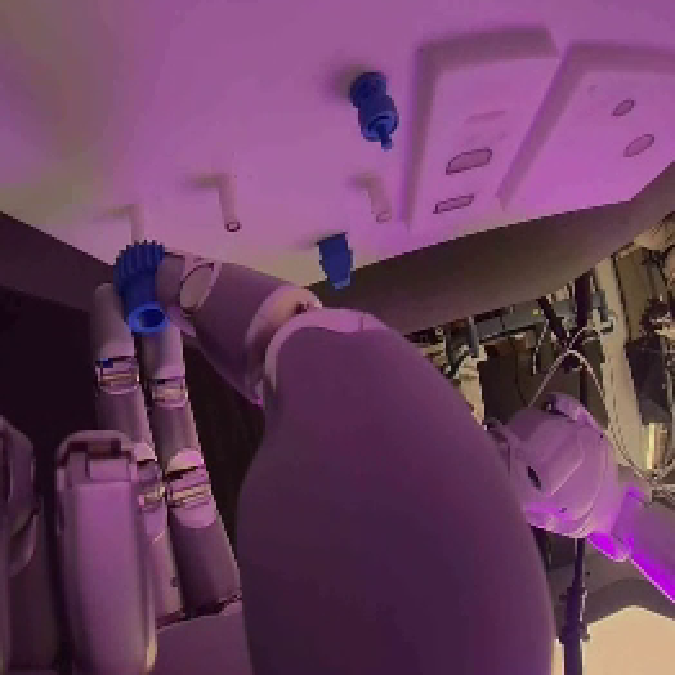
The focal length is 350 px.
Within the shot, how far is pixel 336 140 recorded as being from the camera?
145 mm

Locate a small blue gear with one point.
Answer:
(140, 284)

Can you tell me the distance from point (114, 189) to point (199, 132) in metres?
0.041

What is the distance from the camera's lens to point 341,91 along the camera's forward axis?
0.398ft

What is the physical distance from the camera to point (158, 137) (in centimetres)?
10.7

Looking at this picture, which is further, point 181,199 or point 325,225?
point 325,225

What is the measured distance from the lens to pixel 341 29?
9.8cm

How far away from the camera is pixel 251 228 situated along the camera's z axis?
7.28 inches

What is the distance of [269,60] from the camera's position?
10.0 cm

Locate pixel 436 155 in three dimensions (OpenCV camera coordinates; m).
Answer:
(0.049, -0.069, 0.160)

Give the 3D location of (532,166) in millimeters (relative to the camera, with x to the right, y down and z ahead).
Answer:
(111, -78, 179)

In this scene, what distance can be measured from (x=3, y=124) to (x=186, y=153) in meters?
0.067

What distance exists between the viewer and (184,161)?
123mm

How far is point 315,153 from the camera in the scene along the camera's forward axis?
148mm

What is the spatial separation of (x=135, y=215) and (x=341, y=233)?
0.423ft

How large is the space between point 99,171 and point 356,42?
99 millimetres

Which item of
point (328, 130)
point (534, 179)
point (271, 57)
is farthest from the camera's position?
point (534, 179)
